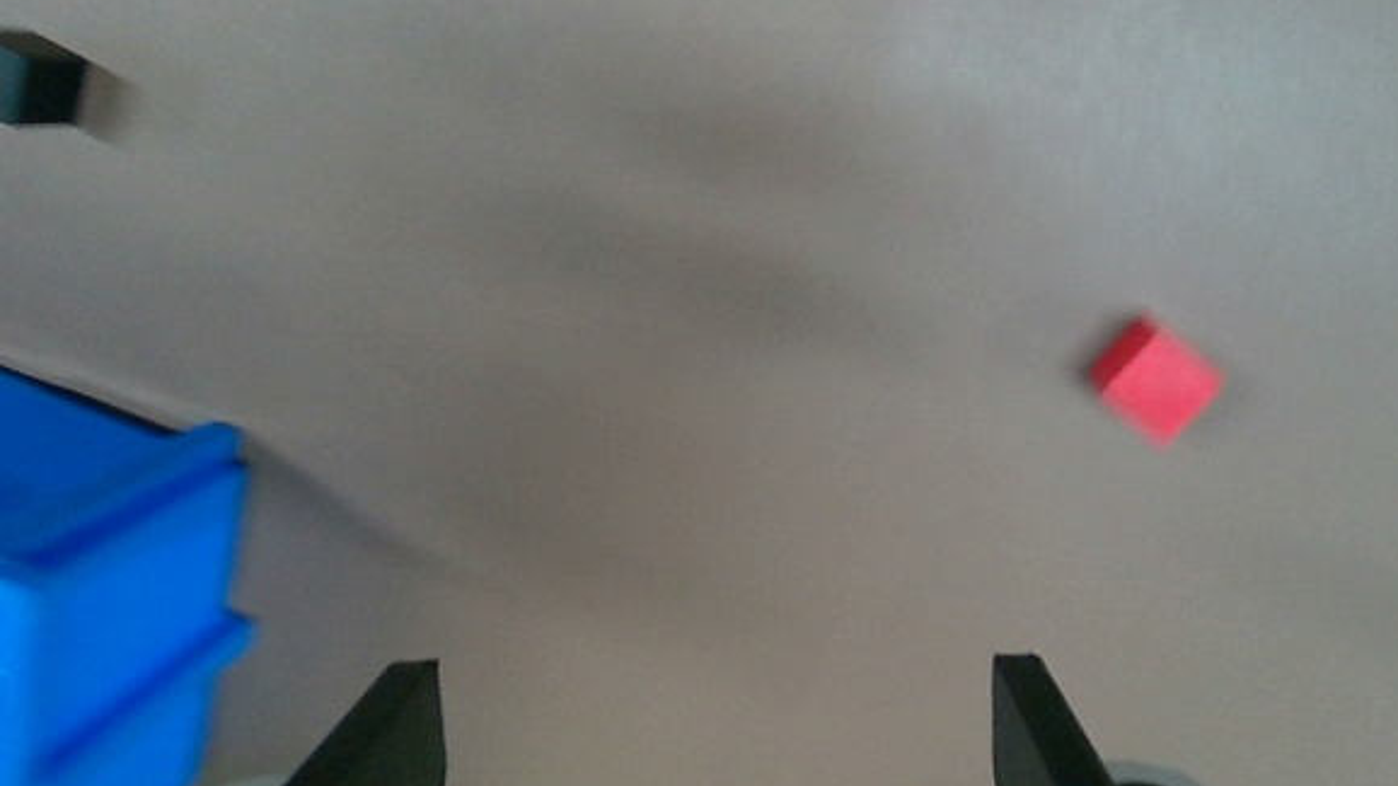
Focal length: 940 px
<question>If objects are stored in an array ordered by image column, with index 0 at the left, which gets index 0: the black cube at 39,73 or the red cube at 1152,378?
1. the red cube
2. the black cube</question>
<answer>2</answer>
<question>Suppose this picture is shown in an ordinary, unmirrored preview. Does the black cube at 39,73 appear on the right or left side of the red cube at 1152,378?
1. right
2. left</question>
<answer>2</answer>
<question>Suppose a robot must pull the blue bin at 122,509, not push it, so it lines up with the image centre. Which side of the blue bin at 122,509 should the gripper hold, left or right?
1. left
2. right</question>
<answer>2</answer>
